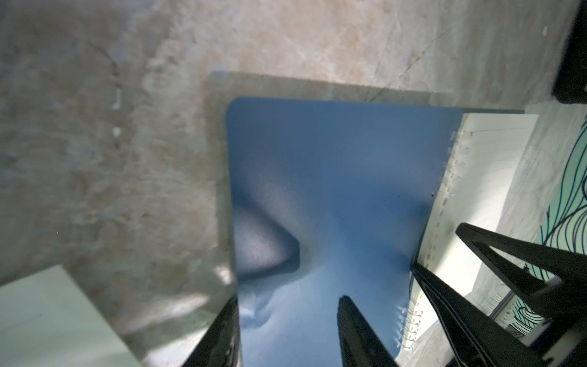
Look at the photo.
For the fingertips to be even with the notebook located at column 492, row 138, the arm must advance 10.7 centimeters.
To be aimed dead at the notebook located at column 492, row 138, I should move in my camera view up.
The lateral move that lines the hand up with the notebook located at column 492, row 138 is 16.8 centimeters to the right.
